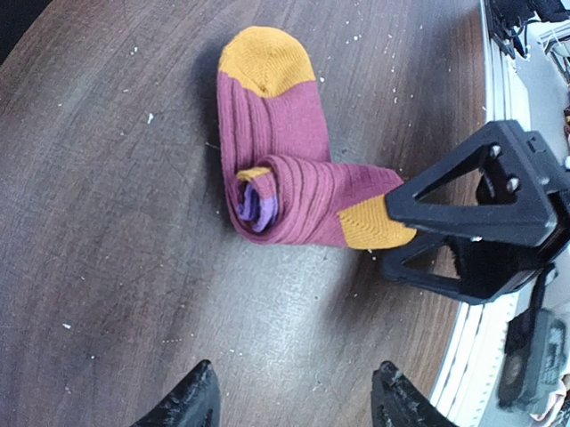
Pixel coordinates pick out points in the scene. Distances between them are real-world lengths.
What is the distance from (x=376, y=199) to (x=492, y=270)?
0.316 feet

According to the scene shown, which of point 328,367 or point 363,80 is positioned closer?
point 328,367

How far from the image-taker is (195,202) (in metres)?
0.15

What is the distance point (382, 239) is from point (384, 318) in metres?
0.07

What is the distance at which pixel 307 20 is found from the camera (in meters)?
0.19

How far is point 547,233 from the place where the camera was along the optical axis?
0.319 ft

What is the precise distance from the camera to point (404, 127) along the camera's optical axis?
222 millimetres

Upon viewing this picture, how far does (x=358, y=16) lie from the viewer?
213 mm

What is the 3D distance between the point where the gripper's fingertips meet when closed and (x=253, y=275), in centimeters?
8.0

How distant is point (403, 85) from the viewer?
0.744ft

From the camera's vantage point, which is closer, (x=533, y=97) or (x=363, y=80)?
(x=363, y=80)

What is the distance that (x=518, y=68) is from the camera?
360mm

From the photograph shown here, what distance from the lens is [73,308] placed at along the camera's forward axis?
0.12m

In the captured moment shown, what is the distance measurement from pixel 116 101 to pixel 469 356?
1.194 feet

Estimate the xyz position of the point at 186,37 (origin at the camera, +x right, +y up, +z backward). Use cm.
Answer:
(-6.6, 11.5, -15.4)

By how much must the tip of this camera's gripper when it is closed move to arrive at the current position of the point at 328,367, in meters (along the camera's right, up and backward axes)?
(0.022, -0.044, -0.090)

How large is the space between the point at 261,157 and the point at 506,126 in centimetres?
13.2

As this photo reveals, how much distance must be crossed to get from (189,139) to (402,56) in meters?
0.20

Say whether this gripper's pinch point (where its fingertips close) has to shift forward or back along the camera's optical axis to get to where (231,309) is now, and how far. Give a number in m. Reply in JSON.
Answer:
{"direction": "forward", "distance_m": 0.066}

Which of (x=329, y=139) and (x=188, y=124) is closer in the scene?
(x=188, y=124)

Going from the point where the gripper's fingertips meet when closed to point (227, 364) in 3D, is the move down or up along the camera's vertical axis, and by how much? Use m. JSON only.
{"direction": "down", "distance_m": 0.028}

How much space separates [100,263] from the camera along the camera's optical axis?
0.13 meters

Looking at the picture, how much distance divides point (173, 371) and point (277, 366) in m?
0.06

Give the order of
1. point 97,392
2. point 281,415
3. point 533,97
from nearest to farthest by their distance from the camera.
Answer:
point 97,392, point 281,415, point 533,97

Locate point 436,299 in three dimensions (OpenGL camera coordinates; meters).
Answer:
(0.122, -0.065, -0.229)

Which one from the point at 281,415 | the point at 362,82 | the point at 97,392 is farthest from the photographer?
the point at 362,82

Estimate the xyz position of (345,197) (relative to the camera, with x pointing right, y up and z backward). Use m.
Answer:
(0.028, 0.013, -0.160)
